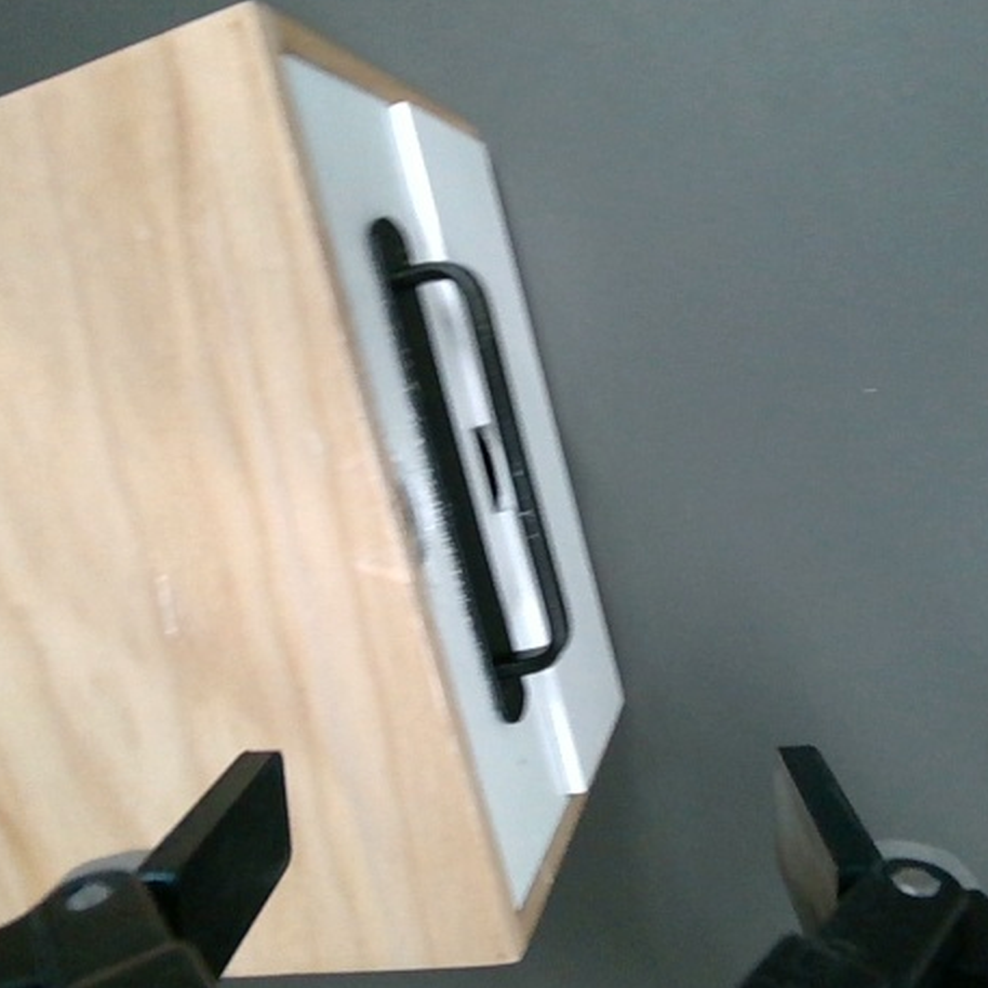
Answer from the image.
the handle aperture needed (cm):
4
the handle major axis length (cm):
17
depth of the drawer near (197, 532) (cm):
30
